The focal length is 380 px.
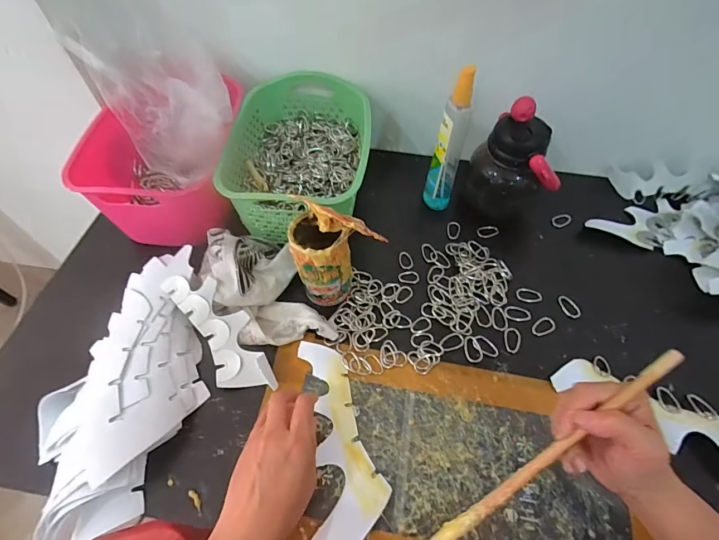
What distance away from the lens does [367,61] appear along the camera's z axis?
0.719 metres

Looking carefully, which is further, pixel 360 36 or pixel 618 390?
pixel 360 36

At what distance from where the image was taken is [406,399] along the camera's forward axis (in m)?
0.442

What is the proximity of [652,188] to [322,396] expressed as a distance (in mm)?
626

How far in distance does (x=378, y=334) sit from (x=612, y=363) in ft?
0.959

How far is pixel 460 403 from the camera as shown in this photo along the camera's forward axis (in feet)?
1.444

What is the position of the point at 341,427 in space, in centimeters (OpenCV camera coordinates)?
(-1.9, 17.4, 41.7)

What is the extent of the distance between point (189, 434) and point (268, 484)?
153 mm

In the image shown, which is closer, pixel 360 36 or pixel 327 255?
pixel 327 255

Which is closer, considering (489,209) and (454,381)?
(454,381)

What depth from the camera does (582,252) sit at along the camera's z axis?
573 mm

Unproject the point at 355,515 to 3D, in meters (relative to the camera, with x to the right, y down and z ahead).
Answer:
(-0.004, 0.240, 0.369)

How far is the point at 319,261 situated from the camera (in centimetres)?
41.5

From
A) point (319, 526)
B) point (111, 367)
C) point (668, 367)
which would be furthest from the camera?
point (111, 367)

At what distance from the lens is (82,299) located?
545mm

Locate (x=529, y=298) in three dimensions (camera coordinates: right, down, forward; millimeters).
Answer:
(238, 40, 530)

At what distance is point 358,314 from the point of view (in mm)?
498

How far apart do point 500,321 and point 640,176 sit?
0.366 meters

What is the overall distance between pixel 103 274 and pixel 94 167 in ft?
0.516

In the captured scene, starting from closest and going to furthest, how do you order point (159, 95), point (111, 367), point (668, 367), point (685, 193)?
point (668, 367)
point (111, 367)
point (159, 95)
point (685, 193)

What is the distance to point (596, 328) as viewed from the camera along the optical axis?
1.649ft

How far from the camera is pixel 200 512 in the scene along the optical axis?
1.243 feet

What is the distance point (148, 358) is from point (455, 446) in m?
0.355
